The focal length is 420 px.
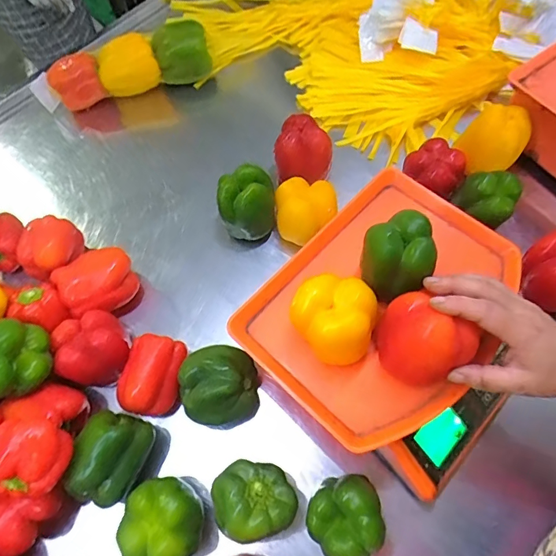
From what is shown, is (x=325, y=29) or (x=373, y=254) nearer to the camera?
(x=373, y=254)

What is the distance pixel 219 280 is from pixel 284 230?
11.8 cm

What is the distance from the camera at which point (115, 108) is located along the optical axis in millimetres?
794

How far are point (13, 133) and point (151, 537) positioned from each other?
0.72 m

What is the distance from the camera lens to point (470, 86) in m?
0.68

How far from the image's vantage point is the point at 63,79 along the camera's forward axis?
725 mm

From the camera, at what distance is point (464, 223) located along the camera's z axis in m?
0.48

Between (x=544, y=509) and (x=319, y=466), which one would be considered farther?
(x=544, y=509)

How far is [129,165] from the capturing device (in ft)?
2.34

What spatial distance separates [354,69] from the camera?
721 millimetres

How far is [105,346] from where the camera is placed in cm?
50.0

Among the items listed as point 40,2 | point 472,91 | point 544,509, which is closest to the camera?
point 544,509

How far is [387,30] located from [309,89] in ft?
0.50

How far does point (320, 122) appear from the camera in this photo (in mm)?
736

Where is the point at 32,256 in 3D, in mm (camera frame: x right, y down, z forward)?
(-330, -29, 567)

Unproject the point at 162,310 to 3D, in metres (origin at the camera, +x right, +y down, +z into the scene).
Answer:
(-0.168, 0.048, 0.617)

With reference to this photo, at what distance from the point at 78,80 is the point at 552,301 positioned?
0.80 metres

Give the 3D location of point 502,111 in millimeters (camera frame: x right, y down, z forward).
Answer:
(303, -224, 570)

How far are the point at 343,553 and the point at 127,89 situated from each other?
769 millimetres

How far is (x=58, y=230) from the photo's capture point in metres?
0.59

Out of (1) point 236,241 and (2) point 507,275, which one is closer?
(2) point 507,275

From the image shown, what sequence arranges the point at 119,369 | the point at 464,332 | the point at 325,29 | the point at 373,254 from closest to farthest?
1. the point at 464,332
2. the point at 373,254
3. the point at 119,369
4. the point at 325,29

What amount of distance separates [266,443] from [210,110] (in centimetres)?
59.4
